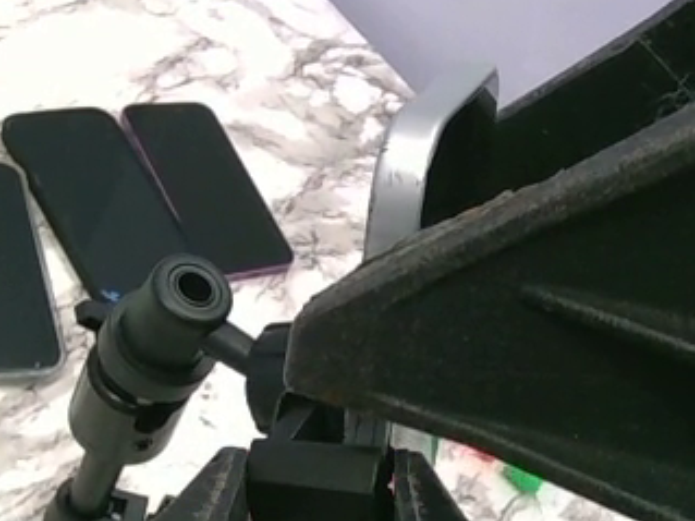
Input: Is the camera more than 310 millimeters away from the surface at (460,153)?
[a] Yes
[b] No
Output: b
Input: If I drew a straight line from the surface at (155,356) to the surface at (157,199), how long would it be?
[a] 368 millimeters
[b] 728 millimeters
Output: a
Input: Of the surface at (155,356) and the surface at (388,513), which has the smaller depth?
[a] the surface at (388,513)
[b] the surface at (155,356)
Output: a
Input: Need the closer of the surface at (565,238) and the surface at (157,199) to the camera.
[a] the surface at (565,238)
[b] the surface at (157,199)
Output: a
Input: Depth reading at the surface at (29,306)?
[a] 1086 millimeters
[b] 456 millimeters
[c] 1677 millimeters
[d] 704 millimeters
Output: b
